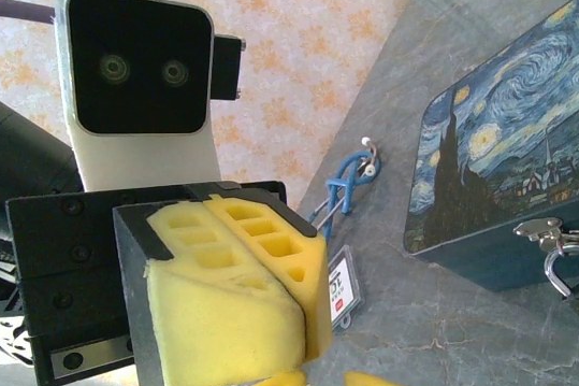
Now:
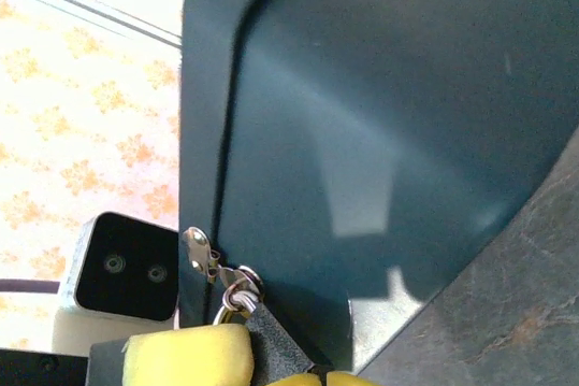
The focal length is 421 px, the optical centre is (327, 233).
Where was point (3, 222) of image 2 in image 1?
hidden
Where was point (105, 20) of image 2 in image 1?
out of view
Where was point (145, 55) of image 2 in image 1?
out of view
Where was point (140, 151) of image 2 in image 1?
out of view
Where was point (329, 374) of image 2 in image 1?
on the gripper
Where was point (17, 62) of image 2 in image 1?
out of view
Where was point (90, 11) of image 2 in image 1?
out of view
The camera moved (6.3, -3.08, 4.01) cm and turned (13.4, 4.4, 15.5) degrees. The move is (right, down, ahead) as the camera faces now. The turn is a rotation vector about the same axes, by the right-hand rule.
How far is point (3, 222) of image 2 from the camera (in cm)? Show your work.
Same point in image 1: hidden, so can't triangulate
Depth by eye ≈ 61.1 cm
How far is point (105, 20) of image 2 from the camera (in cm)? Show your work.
Same point in image 1: out of view, so can't triangulate
Depth by eye ≈ 66.6 cm
